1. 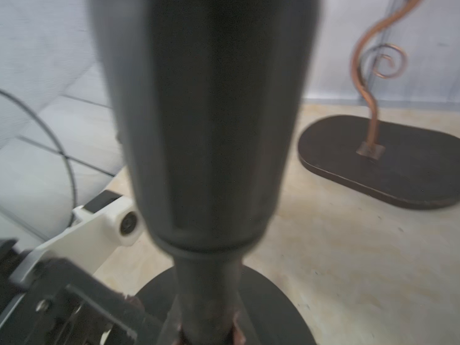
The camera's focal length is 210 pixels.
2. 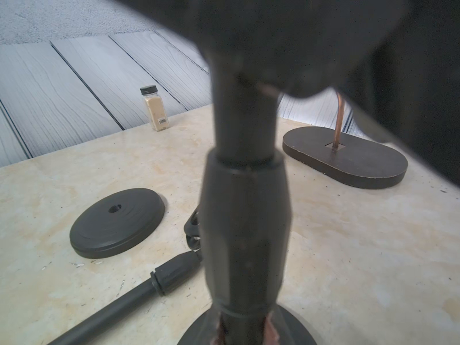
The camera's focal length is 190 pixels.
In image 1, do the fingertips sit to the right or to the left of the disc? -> left
